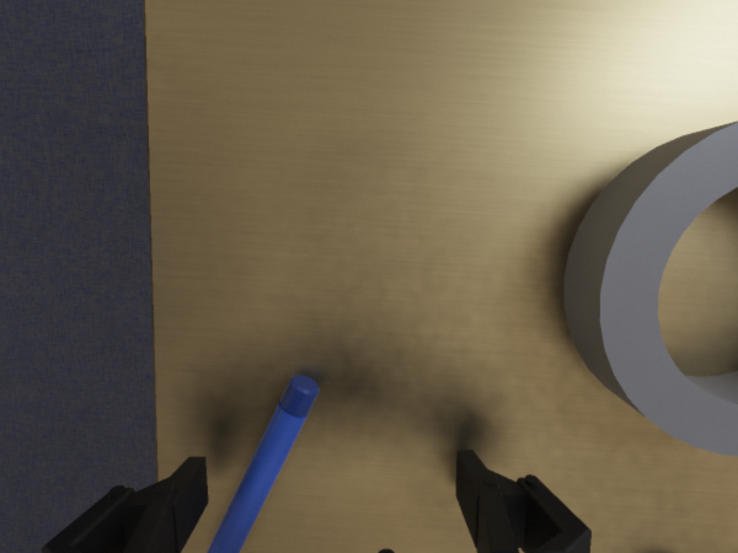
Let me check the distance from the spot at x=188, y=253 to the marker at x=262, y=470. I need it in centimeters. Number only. 8.8
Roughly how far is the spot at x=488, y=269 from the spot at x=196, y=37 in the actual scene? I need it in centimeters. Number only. 13.5
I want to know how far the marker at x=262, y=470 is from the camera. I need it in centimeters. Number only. 14.6
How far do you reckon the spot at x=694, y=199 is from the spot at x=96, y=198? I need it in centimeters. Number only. 110.2
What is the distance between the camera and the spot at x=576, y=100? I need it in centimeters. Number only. 13.4
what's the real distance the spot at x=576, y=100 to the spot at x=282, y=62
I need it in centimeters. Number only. 10.5
